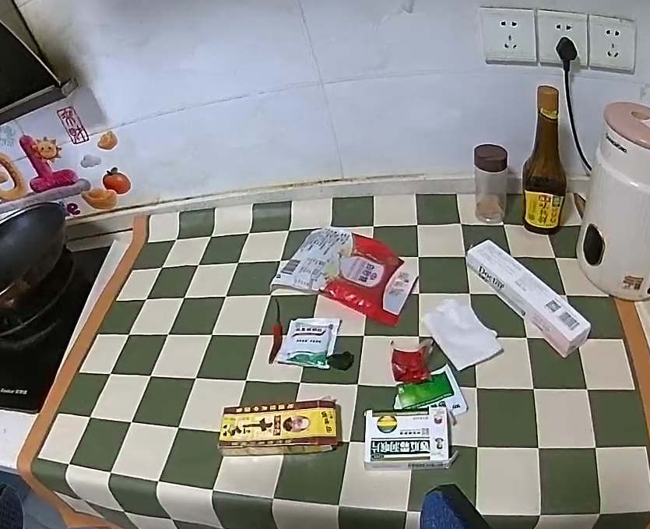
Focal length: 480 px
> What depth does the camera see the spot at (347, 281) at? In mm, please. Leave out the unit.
701
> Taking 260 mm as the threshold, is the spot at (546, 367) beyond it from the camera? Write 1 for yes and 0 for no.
1
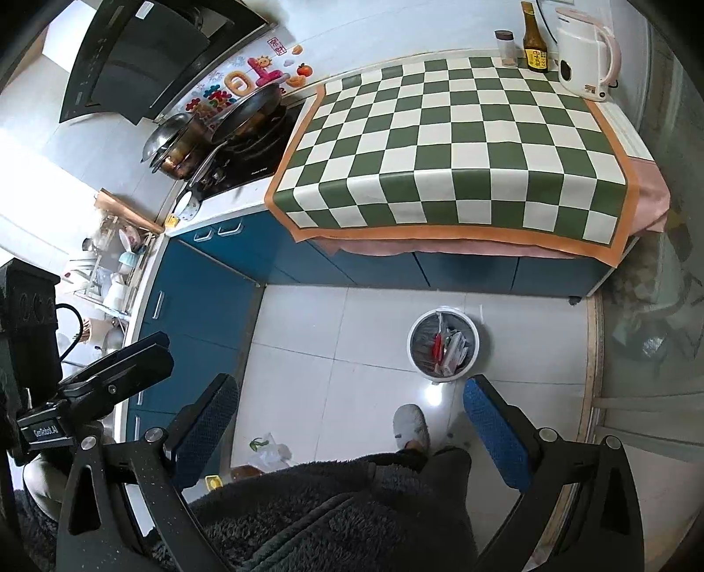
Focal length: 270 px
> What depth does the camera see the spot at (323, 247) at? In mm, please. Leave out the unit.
832
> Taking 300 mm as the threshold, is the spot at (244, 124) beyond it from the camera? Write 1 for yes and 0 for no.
1
